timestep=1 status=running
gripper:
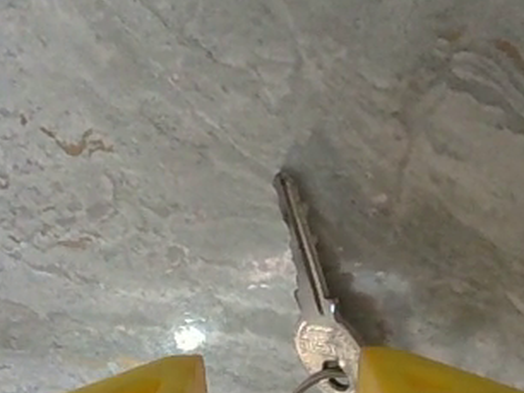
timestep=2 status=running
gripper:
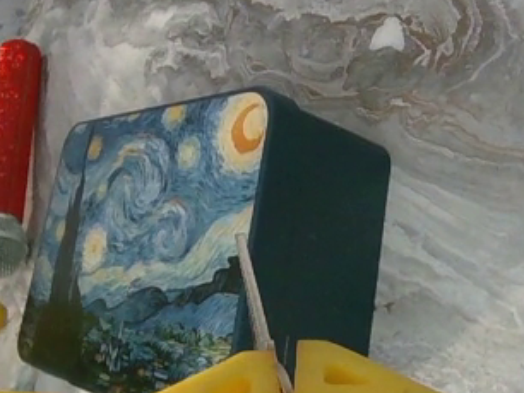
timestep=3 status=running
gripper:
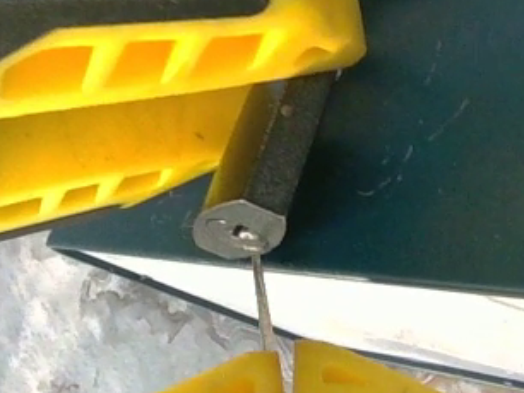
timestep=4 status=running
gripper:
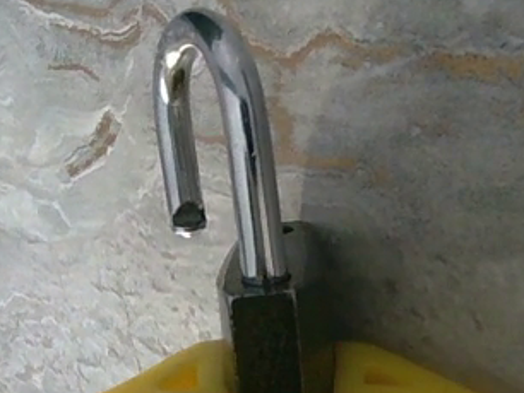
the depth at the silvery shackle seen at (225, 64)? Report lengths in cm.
7.6 cm
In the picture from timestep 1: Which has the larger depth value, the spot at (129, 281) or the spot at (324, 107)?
the spot at (129, 281)
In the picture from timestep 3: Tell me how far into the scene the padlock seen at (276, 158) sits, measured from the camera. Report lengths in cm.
10.1 cm
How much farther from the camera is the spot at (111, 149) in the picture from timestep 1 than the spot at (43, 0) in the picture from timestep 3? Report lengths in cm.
5.7 cm
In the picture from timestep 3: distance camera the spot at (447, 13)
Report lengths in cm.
10.9 cm
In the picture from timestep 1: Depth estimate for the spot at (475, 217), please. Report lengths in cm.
9.6 cm
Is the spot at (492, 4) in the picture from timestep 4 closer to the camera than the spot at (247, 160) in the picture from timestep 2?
yes
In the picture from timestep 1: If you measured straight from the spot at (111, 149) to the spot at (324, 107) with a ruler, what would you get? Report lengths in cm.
4.2 cm
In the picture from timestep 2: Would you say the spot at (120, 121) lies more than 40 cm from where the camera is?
no
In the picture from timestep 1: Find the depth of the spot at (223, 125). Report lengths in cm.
10.8 cm
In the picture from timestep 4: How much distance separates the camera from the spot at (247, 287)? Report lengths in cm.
7.5 cm
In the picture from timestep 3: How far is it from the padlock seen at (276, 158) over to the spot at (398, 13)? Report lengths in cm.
3.9 cm
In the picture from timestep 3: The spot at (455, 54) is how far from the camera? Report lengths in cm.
10.5 cm
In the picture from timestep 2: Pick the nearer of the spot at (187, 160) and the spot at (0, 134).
the spot at (187, 160)
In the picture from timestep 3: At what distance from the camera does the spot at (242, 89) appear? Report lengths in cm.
13.1 cm
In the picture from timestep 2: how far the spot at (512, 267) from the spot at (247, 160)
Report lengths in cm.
10.5 cm
